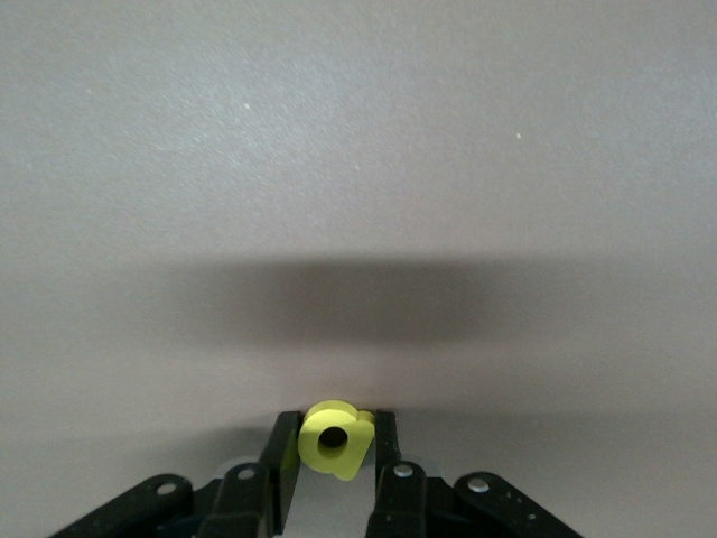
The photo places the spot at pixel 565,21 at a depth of 14.3 centimetres.
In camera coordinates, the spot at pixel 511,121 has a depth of 14.7 centimetres.
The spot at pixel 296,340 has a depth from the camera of 15.3 centimetres.
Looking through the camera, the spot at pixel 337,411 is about 15.1 centimetres away.
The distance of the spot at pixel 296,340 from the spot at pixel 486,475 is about 7.5 centimetres.
